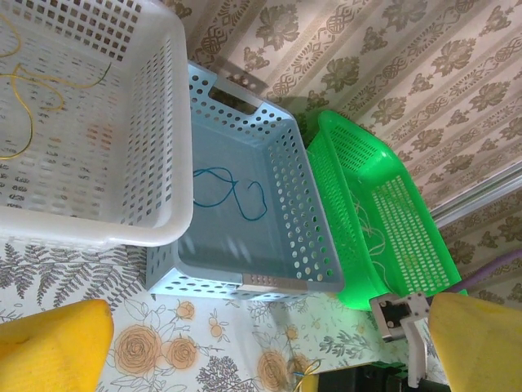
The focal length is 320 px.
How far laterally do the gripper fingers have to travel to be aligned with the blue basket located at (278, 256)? right by 0.017 m
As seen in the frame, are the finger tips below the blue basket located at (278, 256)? yes
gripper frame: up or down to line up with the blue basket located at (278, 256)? down
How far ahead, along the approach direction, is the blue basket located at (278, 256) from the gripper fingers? 0.285 m
